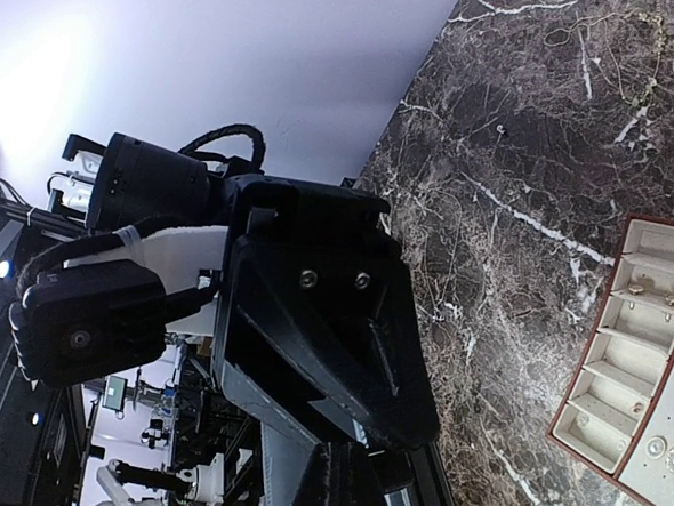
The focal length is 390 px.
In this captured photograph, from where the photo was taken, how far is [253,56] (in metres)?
0.580

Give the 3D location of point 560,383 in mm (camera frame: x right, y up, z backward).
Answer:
(160, -92, -238)

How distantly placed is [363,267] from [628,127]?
248mm

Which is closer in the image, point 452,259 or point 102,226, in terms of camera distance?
point 102,226

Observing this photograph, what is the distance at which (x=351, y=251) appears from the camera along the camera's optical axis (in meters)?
0.152

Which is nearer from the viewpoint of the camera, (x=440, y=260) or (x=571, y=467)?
(x=571, y=467)

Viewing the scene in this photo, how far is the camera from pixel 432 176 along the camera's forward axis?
18.72 inches

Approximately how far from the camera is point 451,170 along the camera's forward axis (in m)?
0.440

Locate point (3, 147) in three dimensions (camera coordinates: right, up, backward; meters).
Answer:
(-0.676, 0.217, -0.576)

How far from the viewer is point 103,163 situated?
168 mm

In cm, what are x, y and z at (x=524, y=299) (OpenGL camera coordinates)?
(15.4, -3.8, -29.4)

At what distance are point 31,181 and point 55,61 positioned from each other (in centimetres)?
26.2

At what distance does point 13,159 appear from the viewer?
0.595 meters

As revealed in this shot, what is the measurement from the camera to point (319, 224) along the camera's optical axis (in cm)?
15.3

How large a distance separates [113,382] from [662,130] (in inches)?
149.00

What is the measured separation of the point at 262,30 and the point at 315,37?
3.47 inches

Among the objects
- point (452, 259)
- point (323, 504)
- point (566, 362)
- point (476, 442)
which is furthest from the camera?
point (452, 259)

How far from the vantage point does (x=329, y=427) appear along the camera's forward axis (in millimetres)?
112

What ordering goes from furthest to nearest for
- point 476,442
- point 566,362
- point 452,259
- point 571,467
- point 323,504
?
point 452,259, point 476,442, point 566,362, point 571,467, point 323,504

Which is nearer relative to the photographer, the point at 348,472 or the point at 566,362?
the point at 348,472

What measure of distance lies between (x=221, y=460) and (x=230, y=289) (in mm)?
1023

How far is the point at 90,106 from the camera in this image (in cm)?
57.5
